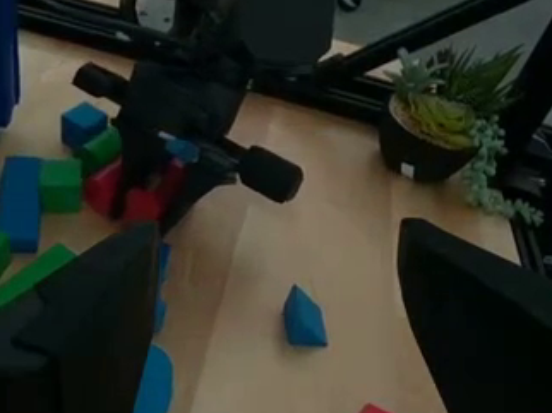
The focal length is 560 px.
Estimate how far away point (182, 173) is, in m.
0.398
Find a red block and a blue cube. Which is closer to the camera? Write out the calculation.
Red block: pixel (102, 184), depth ≈ 43.3 cm
Blue cube: pixel (83, 119), depth ≈ 48.0 cm
Depths: 43.3 < 48.0
Answer: red block
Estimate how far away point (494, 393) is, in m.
0.075
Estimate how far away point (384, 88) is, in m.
0.621
